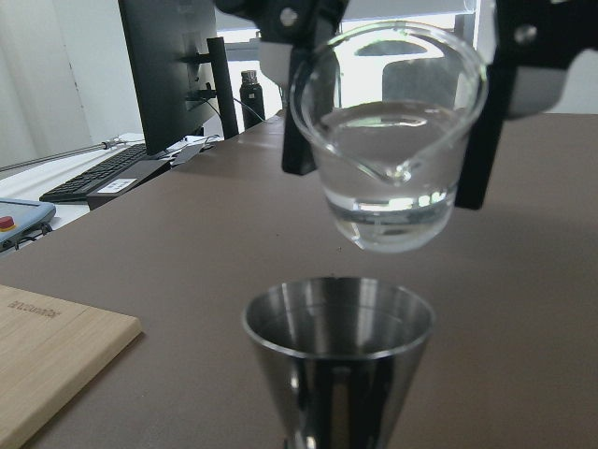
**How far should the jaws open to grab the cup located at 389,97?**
about 0.049 m

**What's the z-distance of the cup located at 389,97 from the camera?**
about 0.119 m

